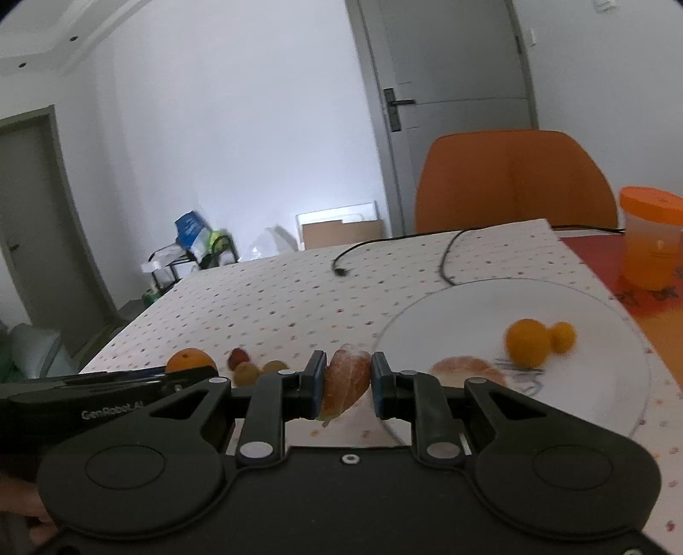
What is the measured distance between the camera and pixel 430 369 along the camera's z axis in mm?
227

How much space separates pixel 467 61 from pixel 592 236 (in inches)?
53.23

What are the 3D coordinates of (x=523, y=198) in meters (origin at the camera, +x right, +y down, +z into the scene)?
(0.388, -0.193, 0.629)

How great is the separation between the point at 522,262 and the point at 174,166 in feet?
6.788

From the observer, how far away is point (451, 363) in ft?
0.728

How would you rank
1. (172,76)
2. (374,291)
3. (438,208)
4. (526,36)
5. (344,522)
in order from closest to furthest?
(344,522) < (374,291) < (438,208) < (526,36) < (172,76)

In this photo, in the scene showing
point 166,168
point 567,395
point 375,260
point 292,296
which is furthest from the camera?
point 166,168

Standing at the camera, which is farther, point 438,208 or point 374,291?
point 438,208

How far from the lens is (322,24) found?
1.261m

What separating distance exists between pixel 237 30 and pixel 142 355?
6.032 feet

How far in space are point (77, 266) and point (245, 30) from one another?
2.131m

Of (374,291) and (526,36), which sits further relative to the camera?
(526,36)

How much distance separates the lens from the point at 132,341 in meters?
0.397

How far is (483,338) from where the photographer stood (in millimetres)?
255

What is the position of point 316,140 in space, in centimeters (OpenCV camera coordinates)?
(-19.0, -76.4, 158.2)

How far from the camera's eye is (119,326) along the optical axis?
213.3 centimetres

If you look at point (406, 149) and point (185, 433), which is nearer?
point (185, 433)

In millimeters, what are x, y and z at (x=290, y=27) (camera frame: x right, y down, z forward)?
(-330, -1370, 1281)

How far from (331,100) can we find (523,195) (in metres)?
1.229

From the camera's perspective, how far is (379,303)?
1.180 ft

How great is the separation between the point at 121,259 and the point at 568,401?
2874 millimetres

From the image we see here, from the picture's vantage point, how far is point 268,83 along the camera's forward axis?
1454 mm

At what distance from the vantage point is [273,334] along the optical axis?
346 mm
